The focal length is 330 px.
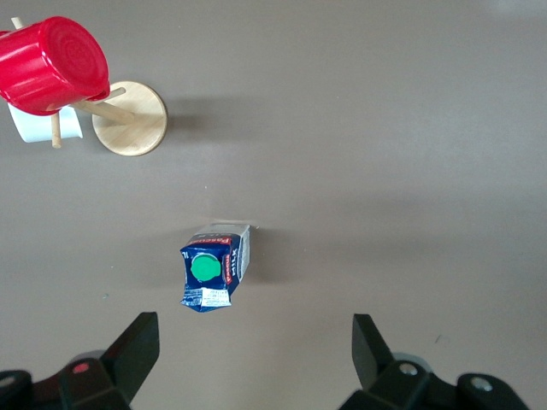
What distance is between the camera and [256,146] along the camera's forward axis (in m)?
0.575

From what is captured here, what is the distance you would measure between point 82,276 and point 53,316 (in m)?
0.097

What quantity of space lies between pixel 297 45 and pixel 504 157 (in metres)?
0.412

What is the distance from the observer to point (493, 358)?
0.621 m

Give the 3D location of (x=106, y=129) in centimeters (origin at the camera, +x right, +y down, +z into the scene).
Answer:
(-28.9, -13.5, 56.1)

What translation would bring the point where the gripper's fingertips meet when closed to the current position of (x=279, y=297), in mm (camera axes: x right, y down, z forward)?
(16, 101, 442)

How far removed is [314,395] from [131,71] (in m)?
0.677

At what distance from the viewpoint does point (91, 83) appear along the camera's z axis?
0.984 feet

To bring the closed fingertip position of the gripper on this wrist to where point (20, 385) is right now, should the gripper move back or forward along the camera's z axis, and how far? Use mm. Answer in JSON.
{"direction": "back", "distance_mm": 69}

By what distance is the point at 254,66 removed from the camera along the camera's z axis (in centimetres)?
56.0

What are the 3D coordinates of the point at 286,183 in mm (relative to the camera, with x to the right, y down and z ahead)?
(18, -45, 583)

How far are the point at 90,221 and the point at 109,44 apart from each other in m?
0.307

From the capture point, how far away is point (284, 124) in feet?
1.874

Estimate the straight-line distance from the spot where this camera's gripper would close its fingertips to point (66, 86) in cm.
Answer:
26.7

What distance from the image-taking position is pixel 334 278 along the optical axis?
60.2cm

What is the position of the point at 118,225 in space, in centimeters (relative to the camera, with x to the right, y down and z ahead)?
(-28.3, 3.1, 59.1)

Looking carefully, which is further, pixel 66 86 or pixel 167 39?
pixel 167 39

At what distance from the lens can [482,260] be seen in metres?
0.599

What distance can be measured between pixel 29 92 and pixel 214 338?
0.488 m

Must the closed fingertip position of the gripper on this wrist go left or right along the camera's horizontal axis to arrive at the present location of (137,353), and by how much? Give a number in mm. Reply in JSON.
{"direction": "left", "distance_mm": 43}

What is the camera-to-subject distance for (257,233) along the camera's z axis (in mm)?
593

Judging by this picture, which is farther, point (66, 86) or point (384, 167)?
point (384, 167)

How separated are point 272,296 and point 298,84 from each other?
1.244 ft

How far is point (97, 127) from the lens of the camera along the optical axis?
1.839 feet

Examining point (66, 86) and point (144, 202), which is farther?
point (144, 202)
